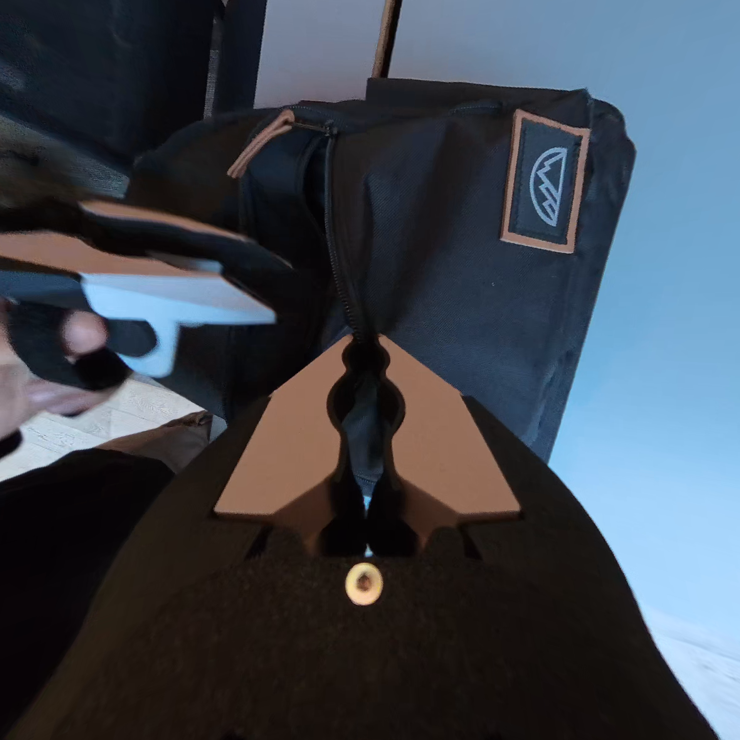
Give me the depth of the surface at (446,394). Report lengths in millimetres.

97

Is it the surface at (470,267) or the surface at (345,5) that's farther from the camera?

surface at (345,5)

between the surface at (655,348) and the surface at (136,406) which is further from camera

surface at (136,406)

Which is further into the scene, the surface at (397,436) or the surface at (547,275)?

surface at (547,275)

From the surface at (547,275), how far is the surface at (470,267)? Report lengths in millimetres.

51

